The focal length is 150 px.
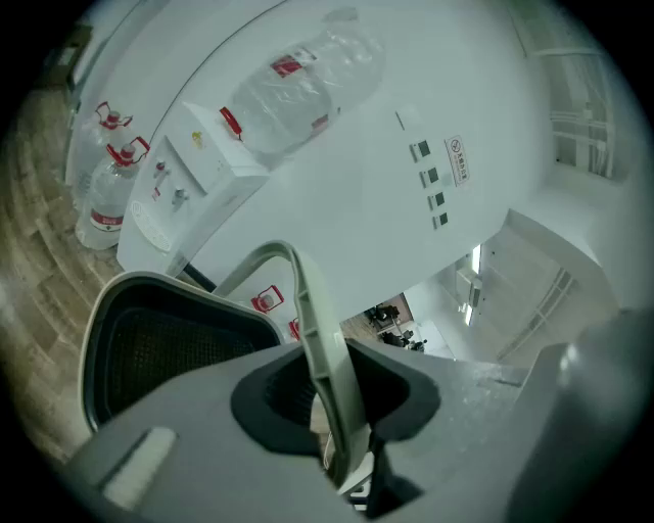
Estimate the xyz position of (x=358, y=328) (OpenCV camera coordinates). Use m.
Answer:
(0.645, 1.439, 3.157)

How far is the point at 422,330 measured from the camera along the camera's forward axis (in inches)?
167.52

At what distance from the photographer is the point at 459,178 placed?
58.5 cm

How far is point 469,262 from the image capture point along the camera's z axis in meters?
2.955

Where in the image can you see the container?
(169,352)

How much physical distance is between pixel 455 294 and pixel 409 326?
166.5 cm

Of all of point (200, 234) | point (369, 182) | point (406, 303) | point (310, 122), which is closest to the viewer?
point (310, 122)

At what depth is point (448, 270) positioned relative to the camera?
11.621 ft

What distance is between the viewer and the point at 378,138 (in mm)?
500

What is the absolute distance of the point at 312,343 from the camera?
9.0 centimetres

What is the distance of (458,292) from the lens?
3.444 meters

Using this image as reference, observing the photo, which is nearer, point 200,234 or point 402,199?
point 200,234

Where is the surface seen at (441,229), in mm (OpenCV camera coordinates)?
(635, -185, 740)

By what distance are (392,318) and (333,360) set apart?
4479 millimetres

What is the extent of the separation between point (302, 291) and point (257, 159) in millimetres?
527

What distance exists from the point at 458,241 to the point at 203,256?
59.16 inches

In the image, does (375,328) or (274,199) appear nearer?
(274,199)

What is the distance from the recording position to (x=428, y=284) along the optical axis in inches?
152.24
